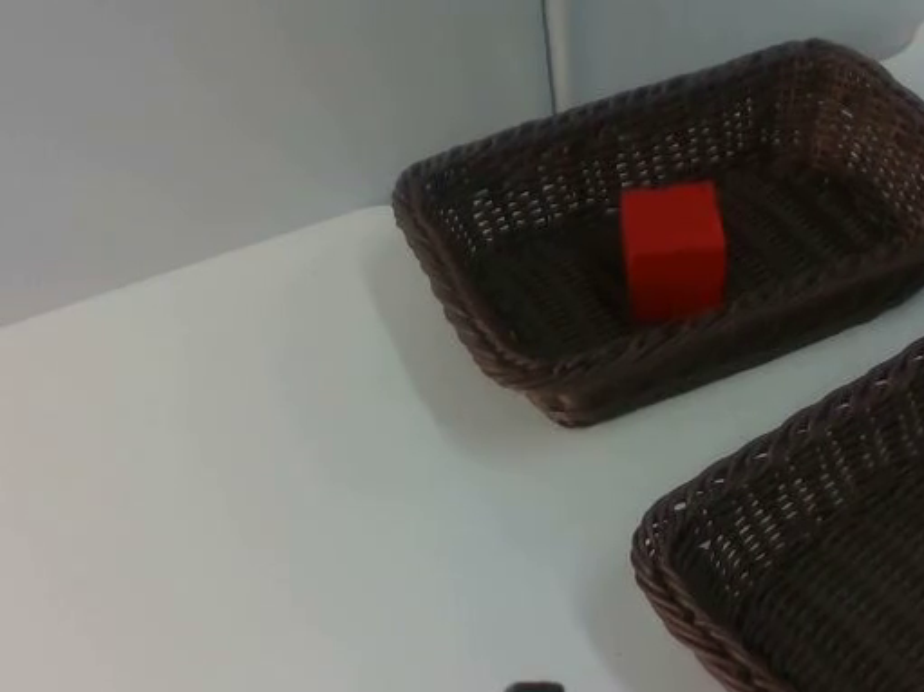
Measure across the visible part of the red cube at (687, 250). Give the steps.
Real size ≈ 5.1 cm
Opposite edges: (624, 257), (725, 246)
Size in pixels = sqrt((725 - 624)^2 + (257 - 246)^2) = 102 px
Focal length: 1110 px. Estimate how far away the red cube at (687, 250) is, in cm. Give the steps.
Depth = focal length * real size / size in pixels = 1110 * 5.1 / 102 = 55.5 cm
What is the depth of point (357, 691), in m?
0.487
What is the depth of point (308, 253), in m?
0.679
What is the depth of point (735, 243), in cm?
63.5
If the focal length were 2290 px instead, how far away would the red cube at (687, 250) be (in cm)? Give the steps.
Depth = focal length * real size / size in pixels = 2290 * 5.1 / 102 = 114.5 cm
